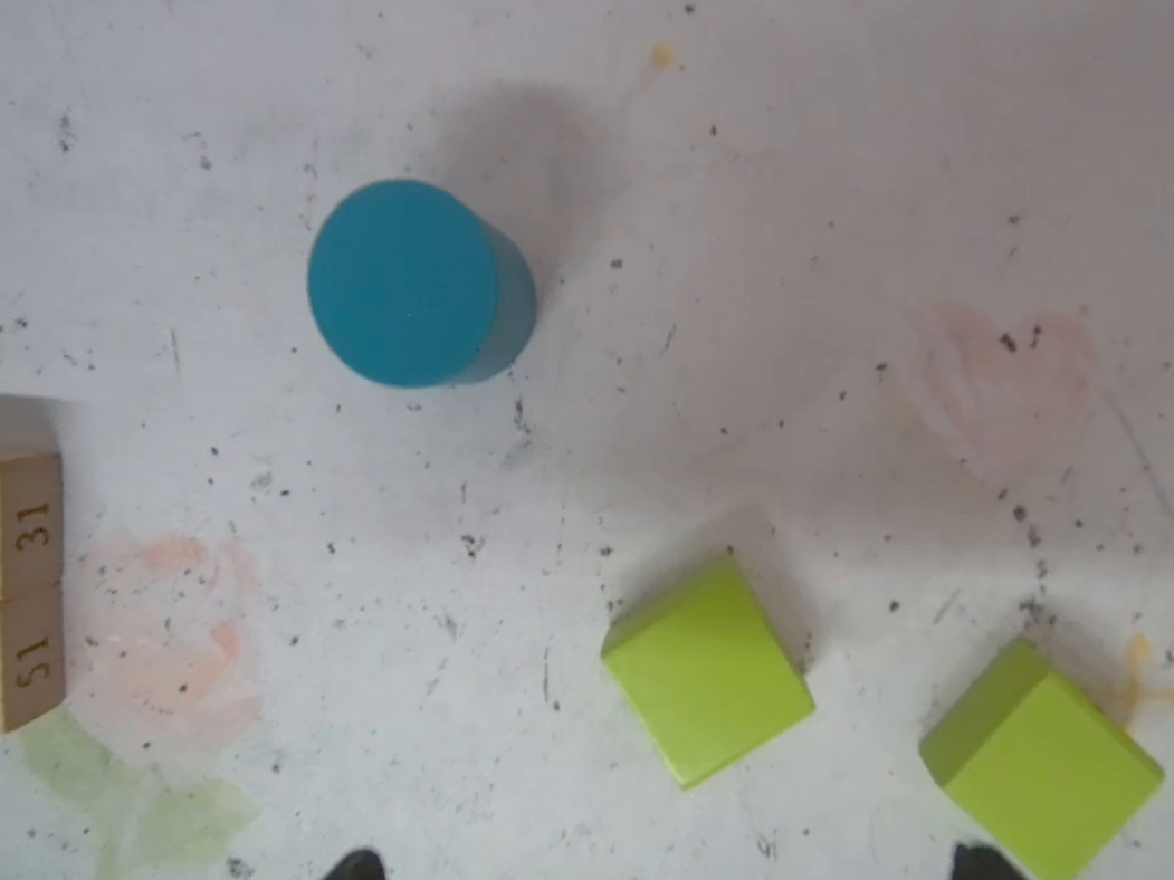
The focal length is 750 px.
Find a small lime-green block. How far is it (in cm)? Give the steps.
Location: (1029, 756)
Opposite edges: (982, 825), (1094, 705)
Size in the image = sqrt((1094 - 982)^2 + (825 - 705)^2) = 164 px
Real size: about 2.9 cm
Distance = focal length * real size / size in the image = 750 * 2.9 / 164 = 13.3 cm
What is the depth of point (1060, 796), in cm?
14.0
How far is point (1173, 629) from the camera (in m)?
0.15
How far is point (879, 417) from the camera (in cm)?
14.7
